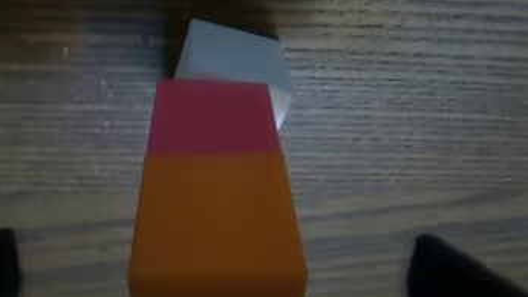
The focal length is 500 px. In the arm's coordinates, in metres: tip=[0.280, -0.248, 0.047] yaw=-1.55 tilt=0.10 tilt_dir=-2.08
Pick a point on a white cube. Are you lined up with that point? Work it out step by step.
White cube: pixel (225, 54)
Spot straight below the gripper: (202, 100)
Error right in the image ≈ 0.006 m
Error up in the image ≈ 0.023 m
Image right, in the arm's axes = (cos(yaw), sin(yaw)) = (cos(-1.55), sin(-1.55)) = (0.021, -1.000)
Image up, in the arm's axes = (-sin(yaw), cos(yaw)) = (1.000, 0.021)
Move = error right × image right + error up × image up = 0.006 × (0.021, -1.000) + 0.023 × (1.000, 0.021) = (0.023, -0.006) m
New position = tip + move = (0.280, -0.248) + (0.023, -0.006) = (0.303, -0.254) m
Distance to move = √(0.023² + (-0.006)²) = 0.024 m
Lined up (within 0.02 m)? 0.024 ≥ 0.02, so no
